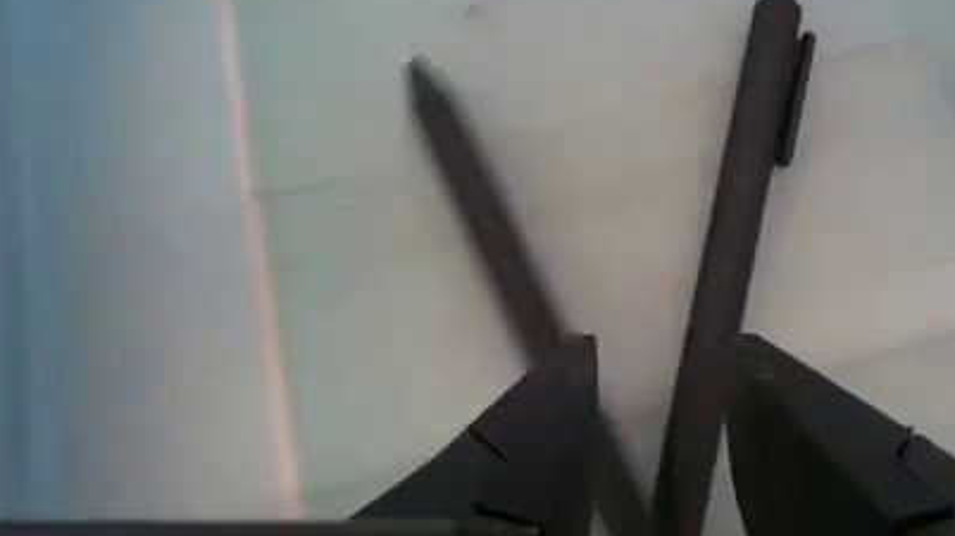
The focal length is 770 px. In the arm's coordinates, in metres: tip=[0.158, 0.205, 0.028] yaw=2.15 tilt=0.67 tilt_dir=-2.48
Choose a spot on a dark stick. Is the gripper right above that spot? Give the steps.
Dark stick: at (539, 329)
Spot straight below the gripper: (658, 415)
Gap right in the picture ≈ -0.022 m
Gap up in the picture ≈ 0.017 m
Picture right, in the arm's axes = (cos(yaw), sin(yaw)) = (cos(2.15), sin(2.15)) = (-0.547, 0.837)
Picture up, in the arm's axes = (-sin(yaw), cos(yaw)) = (-0.837, -0.547)
Move = gap right * picture right + gap up * picture up = -0.022 * (-0.547, 0.837) + 0.017 * (-0.837, -0.547) = (-0.002, -0.028) m
New position = tip + move = (0.158, 0.205) + (-0.002, -0.028) = (0.156, 0.177) m
Length of the move = sqrt((-0.002)^2 + (-0.028)^2) = 0.028 m
Lined up (within 0.02 m)? 0.028 >= 0.02, so no
